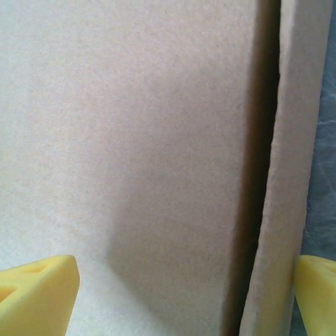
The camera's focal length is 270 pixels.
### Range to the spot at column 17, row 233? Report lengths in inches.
7 in

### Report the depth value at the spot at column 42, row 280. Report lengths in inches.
3 in

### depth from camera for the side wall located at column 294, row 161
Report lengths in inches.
3 in

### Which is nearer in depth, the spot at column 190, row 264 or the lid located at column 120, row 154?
the spot at column 190, row 264

